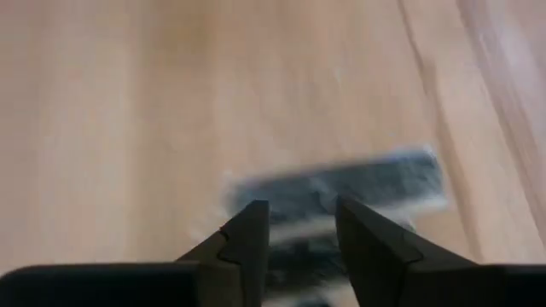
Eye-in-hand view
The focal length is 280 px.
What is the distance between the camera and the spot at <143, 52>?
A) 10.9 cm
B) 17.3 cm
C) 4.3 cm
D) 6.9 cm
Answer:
B
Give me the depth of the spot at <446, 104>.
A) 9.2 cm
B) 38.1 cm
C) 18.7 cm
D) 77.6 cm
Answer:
C
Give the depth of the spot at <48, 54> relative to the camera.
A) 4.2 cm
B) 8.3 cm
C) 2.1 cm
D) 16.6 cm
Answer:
D
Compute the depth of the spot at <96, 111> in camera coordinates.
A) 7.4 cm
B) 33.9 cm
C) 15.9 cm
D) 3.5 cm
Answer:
C
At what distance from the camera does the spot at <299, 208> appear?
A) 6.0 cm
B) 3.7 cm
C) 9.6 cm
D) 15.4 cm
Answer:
D
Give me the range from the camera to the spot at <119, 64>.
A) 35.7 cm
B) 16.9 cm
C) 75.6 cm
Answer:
B
